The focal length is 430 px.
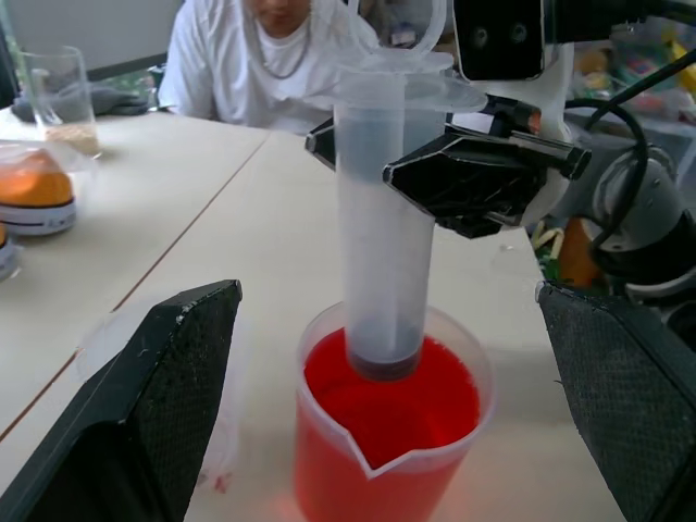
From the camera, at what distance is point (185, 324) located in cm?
7.3

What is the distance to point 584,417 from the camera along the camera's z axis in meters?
0.081

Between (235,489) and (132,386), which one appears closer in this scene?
(132,386)

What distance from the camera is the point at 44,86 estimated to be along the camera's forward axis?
0.490 m

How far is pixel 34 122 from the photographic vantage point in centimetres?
59.4

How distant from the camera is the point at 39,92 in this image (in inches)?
19.43

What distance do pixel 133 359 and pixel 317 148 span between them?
12.4 centimetres

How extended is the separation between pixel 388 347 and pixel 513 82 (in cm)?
13.2

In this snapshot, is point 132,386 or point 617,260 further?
point 617,260

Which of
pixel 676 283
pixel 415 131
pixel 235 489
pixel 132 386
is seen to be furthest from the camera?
pixel 676 283

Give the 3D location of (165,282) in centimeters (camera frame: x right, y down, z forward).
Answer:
(-16.0, 1.6, 37.8)

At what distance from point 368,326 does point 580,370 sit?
0.111 metres

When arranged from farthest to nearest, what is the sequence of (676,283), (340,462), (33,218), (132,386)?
(33,218)
(676,283)
(340,462)
(132,386)

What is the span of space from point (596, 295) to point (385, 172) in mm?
72

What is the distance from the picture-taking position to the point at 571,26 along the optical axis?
0.172 meters

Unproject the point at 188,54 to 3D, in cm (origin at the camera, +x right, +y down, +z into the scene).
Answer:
(-35.1, -46.2, 93.8)

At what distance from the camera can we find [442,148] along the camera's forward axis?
0.139 meters

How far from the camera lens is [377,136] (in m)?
0.140

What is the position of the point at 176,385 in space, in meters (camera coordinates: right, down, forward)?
(-0.027, 0.020, 0.069)

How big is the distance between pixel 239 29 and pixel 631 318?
0.998m

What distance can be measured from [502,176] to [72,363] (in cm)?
30.1

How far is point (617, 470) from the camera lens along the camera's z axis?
7.2 cm
